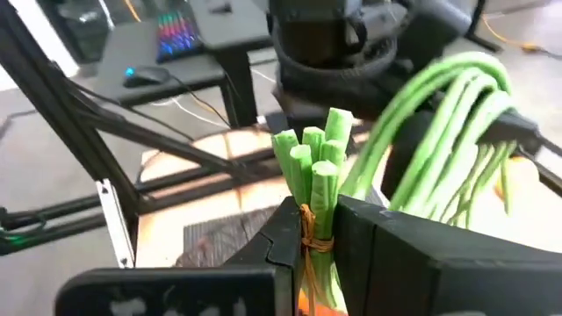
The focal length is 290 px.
Query: If you stretched a string from the point at (74, 140) straight to the point at (124, 188), how long would it be?
A) 0.17 m
B) 0.12 m
C) 0.24 m
D) 0.33 m
Result: B)
Query: What's the z-distance of the point at (124, 188) from the camera?
A) 0.31 m
B) 0.76 m
C) 0.49 m
Result: C)
Query: Estimate the camera's range to the point at (219, 78).
A) 1.26 m
B) 1.93 m
C) 0.53 m
D) 0.82 m
Result: D)
Query: how much further is the point at (57, 38) than the point at (74, 140) from the cam
A) 1.63 m
B) 2.39 m
C) 0.75 m
D) 1.11 m
Result: B)
Query: Find the distance between the point at (109, 74) and the camera.
A) 0.82 m
B) 1.27 m
Result: A)
Query: Length of the straight line joining the point at (57, 38) and the point at (526, 239)?
A) 7.21 m
B) 3.78 m
Result: B)
Query: Can you tell how far the point at (526, 239) is from the camera?
A) 1.80 m
B) 0.89 m
C) 0.44 m
D) 0.22 m
Result: C)
